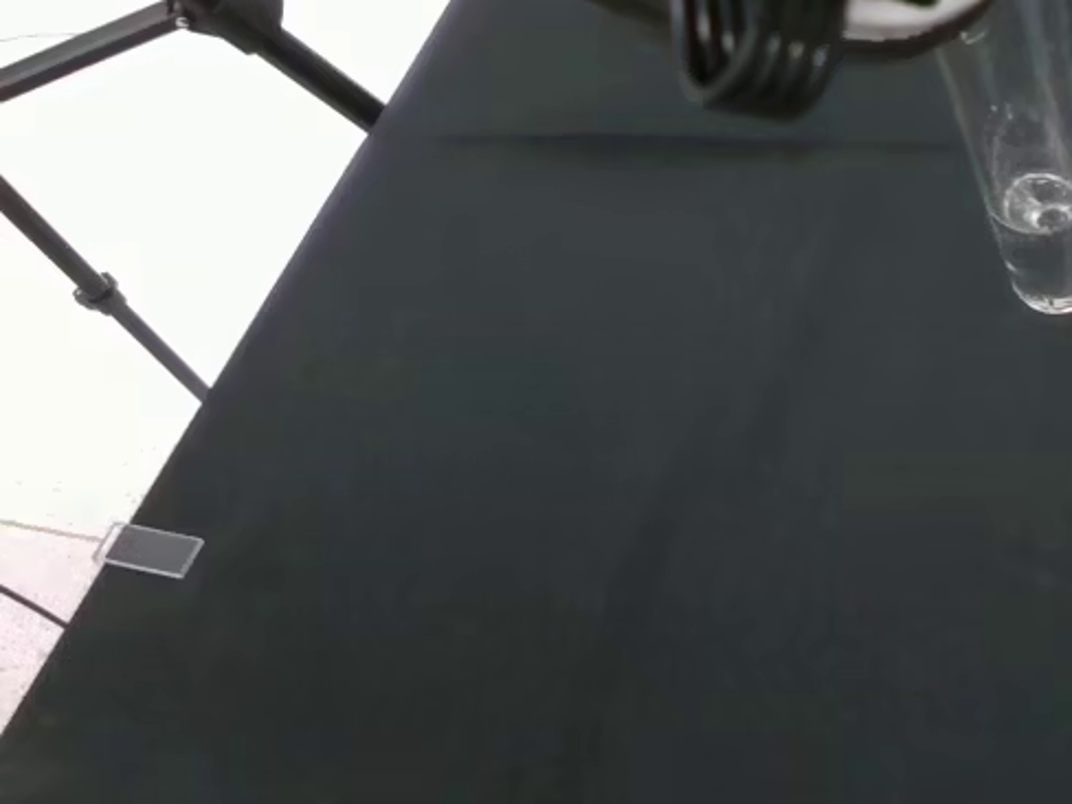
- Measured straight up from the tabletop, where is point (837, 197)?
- about 0 millimetres
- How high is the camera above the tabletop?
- about 430 millimetres
